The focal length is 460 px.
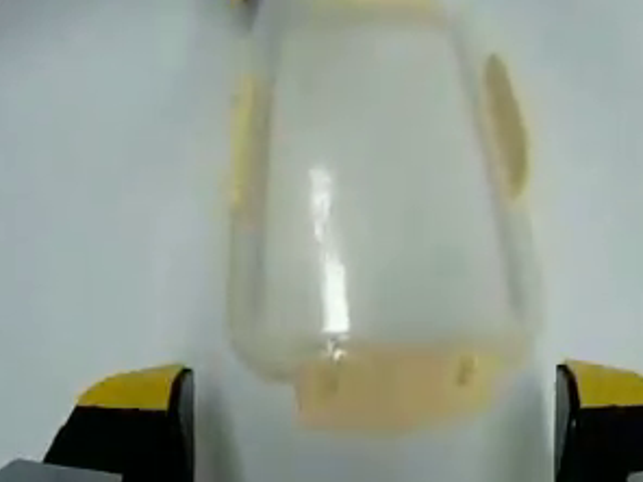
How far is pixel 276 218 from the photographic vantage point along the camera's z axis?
17.5cm

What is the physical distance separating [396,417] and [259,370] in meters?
0.048

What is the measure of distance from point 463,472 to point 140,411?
0.103 m

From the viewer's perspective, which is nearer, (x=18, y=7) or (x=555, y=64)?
(x=555, y=64)

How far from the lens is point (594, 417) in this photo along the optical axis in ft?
0.263

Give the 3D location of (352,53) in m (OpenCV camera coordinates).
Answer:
(0.014, -0.090, 0.207)

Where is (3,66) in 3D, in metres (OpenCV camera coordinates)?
(-0.198, -0.093, 0.218)

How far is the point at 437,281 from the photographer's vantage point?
162 millimetres

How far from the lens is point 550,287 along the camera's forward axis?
0.522 ft

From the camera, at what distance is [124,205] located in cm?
17.9

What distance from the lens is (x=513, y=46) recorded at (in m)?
0.209

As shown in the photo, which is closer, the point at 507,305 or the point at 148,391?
the point at 148,391

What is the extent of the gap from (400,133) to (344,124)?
0.080 ft

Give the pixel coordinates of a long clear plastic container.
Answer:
[376,194]

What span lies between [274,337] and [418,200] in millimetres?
75

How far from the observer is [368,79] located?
0.201m

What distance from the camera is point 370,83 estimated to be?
0.199 metres
